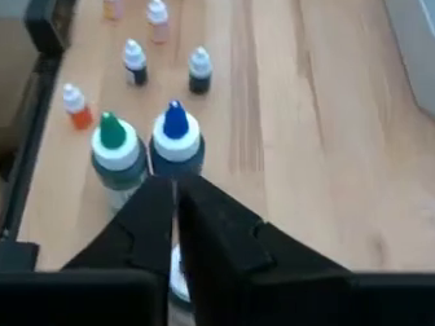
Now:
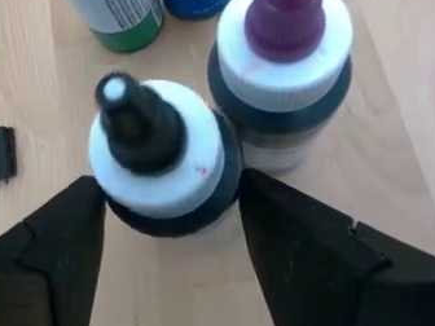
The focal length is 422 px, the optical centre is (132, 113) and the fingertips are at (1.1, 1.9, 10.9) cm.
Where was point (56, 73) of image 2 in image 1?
[79, 215]
